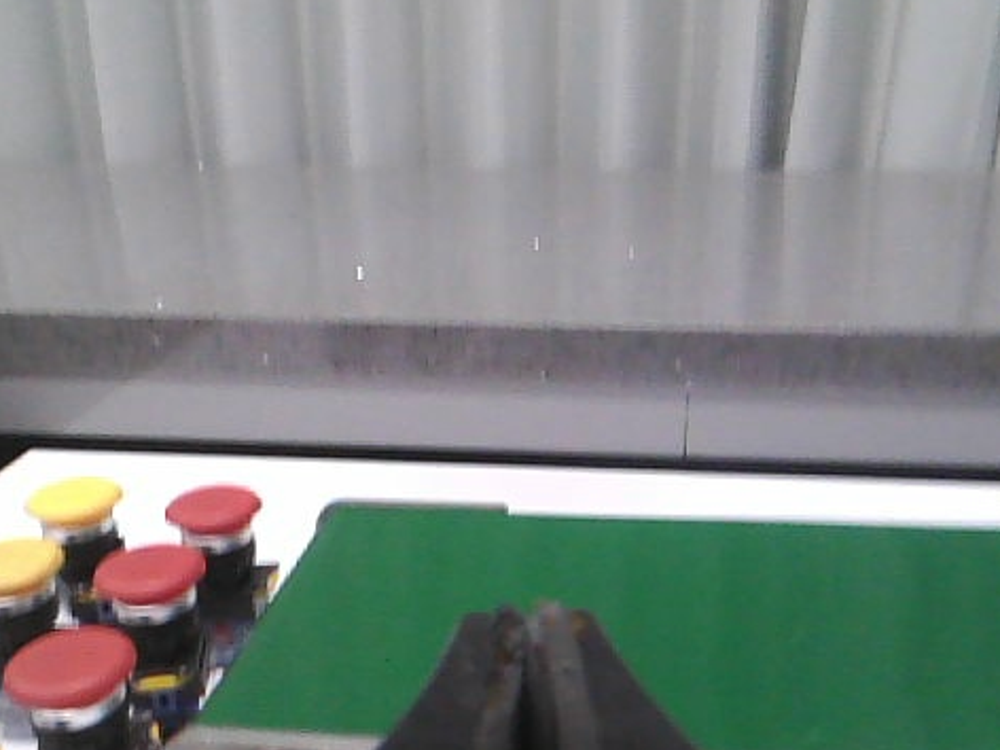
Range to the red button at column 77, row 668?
322 mm
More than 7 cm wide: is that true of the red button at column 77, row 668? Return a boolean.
false
